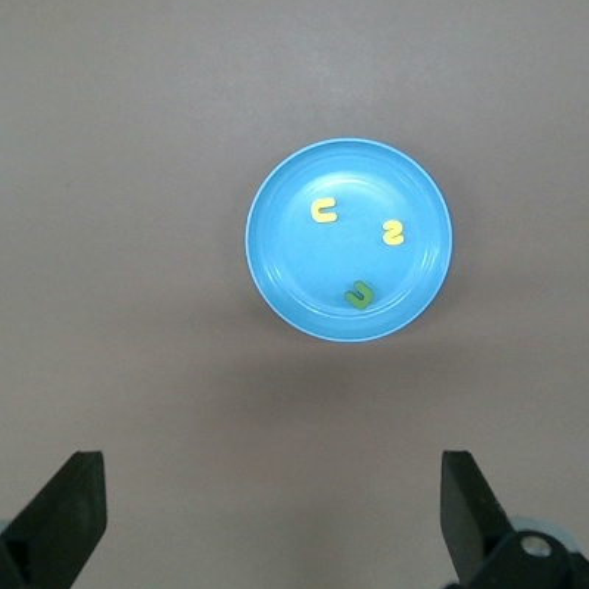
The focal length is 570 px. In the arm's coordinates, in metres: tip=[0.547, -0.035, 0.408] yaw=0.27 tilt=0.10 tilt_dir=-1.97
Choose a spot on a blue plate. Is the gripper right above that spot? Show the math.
Blue plate: pixel (351, 240)
Spot straight below the gripper: (326, 242)
Gap right in the picture ~ 0.024 m
Gap up in the picture ~ 0.002 m
Picture right, in the arm's axes = (cos(yaw), sin(yaw)) = (cos(0.27), sin(0.27)) = (0.964, 0.267)
Picture up, in the arm's axes = (-sin(yaw), cos(yaw)) = (-0.267, 0.964)
Move = gap right * picture right + gap up * picture up = 0.024 * (0.964, 0.267) + 0.002 * (-0.267, 0.964) = (0.023, 0.008) m
New position = tip + move = (0.547, -0.035) + (0.023, 0.008) = (0.570, -0.027) m
Distance to move = sqrt(0.023**2 + 0.008**2) = 0.024 m
Lined up (within 0.02 m)? 0.024 >= 0.02, so no
